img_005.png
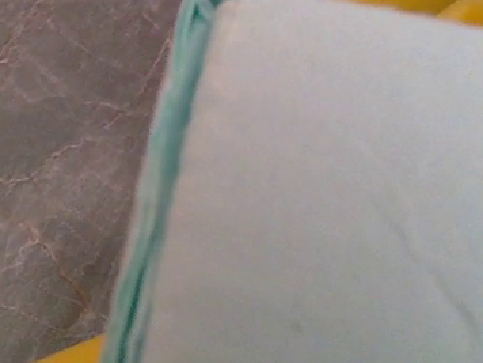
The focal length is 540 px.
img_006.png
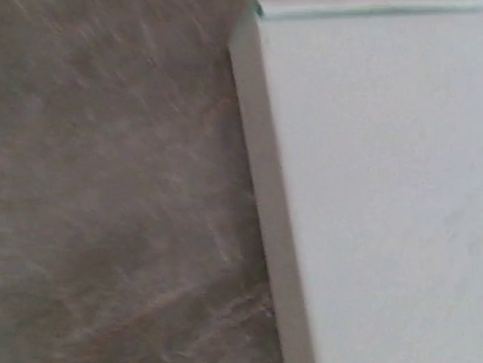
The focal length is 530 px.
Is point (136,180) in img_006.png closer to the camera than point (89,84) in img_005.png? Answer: Yep.
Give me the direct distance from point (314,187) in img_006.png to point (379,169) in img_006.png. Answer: 2.5 centimeters.
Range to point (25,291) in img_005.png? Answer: 19.2 centimeters.
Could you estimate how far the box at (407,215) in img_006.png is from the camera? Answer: 18.4 centimeters.
